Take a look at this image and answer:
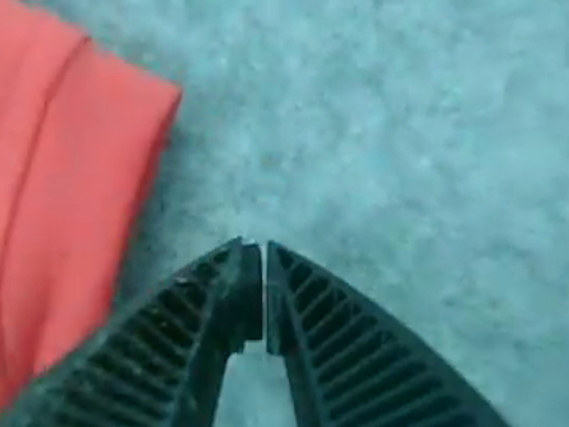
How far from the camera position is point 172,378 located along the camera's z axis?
3.92 inches

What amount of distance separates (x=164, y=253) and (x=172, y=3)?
52 millimetres

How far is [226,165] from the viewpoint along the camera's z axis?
0.504 ft

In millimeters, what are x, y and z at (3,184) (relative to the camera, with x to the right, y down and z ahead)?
(-51, -5, 134)

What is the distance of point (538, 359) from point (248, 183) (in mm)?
78

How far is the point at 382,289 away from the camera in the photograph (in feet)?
0.528

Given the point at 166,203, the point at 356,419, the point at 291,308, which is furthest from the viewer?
the point at 166,203

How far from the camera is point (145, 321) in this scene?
10.9 centimetres

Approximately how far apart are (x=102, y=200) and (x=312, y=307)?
0.045 m

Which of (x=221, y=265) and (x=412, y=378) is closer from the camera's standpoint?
(x=412, y=378)

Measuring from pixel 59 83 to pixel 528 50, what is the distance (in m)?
0.101

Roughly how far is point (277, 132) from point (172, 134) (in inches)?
0.87

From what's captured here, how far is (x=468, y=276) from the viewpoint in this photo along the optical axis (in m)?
0.163

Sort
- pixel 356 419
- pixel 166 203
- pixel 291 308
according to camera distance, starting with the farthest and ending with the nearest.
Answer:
pixel 166 203
pixel 291 308
pixel 356 419

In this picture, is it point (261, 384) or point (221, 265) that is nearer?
point (221, 265)

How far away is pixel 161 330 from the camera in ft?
0.359

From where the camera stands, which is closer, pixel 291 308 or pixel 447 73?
pixel 291 308

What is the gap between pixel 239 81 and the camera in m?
0.152

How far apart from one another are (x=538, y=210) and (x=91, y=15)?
10.7 centimetres

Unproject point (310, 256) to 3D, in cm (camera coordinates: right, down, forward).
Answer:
(0.6, 0.9, 15.8)

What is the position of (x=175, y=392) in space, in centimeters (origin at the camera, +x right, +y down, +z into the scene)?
(-1.4, 2.3, 9.6)

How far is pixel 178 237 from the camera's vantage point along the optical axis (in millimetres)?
154

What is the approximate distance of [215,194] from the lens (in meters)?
0.154
